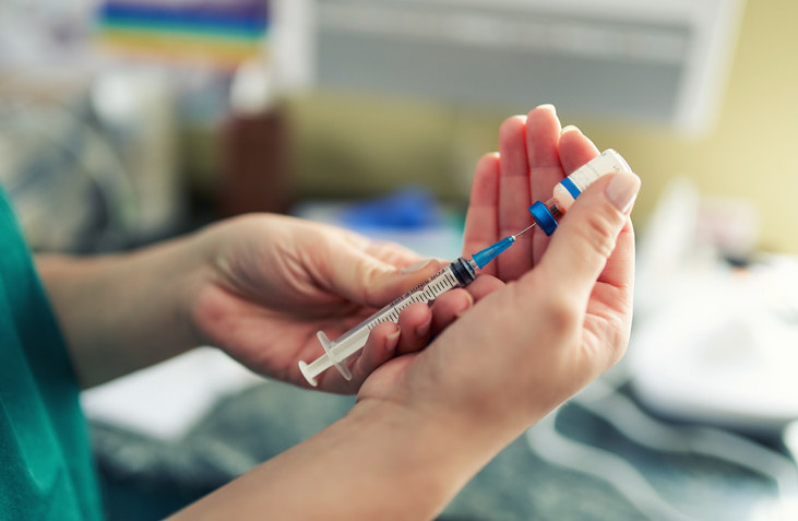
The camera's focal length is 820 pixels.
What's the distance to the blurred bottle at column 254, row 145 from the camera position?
I'd say 68.4 centimetres.
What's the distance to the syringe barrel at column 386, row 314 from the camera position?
I'd say 36.8 centimetres.
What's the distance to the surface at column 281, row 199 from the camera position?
I'd say 71.4 centimetres.
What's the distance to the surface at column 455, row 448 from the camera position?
I'd say 29.7 centimetres.
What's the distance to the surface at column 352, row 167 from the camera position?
I'd say 80.5 centimetres.
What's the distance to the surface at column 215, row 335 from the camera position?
I'd say 41.0 centimetres.
